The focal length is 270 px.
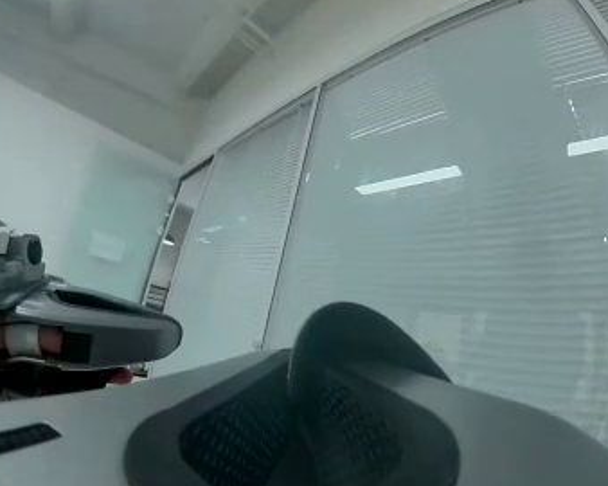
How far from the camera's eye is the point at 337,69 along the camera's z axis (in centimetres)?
113.3

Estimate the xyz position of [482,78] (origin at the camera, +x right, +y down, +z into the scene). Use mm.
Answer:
(518, -460, 612)

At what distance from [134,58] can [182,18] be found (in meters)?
0.837

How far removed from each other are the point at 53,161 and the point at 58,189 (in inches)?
10.43

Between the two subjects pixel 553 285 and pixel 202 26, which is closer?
pixel 553 285

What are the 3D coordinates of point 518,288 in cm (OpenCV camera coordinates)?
(41.6, 9.8, 45.1)

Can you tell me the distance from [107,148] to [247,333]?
233.3cm

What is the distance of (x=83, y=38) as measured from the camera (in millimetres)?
1842

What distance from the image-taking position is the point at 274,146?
1.349 meters

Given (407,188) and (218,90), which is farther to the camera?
(218,90)

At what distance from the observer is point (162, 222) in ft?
8.266

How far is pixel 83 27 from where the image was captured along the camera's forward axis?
1.774 meters

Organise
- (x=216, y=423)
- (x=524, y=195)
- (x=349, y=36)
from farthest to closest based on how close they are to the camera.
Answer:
(x=349, y=36) > (x=524, y=195) > (x=216, y=423)

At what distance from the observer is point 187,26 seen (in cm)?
193.3

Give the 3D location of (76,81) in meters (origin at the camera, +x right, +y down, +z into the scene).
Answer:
(-2.195, -1.484, 1.872)

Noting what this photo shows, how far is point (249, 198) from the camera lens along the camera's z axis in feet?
4.420

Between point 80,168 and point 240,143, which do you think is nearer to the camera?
point 240,143

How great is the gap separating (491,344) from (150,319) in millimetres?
570

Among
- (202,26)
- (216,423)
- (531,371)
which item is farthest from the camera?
(202,26)

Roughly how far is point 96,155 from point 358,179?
2.491 metres

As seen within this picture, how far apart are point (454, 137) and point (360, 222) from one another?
14.03 inches

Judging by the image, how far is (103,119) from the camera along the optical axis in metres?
2.096

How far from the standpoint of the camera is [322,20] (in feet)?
4.845
